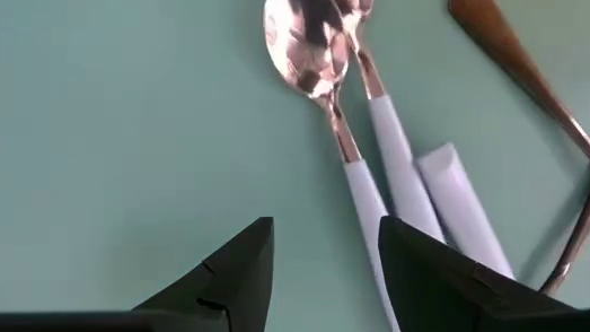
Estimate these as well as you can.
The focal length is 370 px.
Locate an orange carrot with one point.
I don't see any orange carrot in this image.
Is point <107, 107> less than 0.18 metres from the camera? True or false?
true
